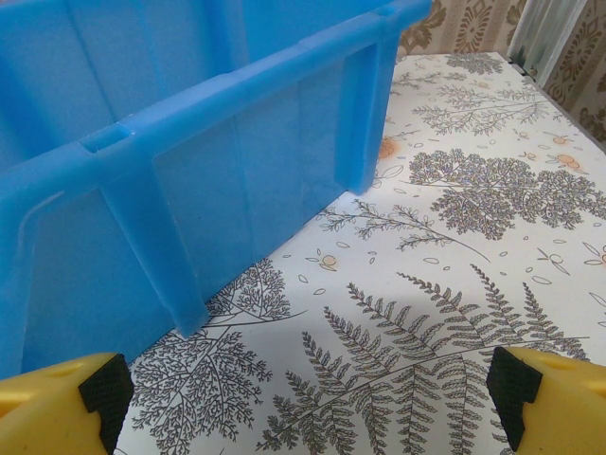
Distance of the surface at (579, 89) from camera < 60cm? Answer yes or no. yes
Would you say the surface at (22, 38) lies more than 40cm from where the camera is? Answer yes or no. no
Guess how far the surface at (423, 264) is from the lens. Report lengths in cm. 21.1cm
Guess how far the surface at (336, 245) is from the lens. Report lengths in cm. 22.1cm
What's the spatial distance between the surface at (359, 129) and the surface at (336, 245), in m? 0.069m
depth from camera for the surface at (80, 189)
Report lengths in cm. 9.9cm
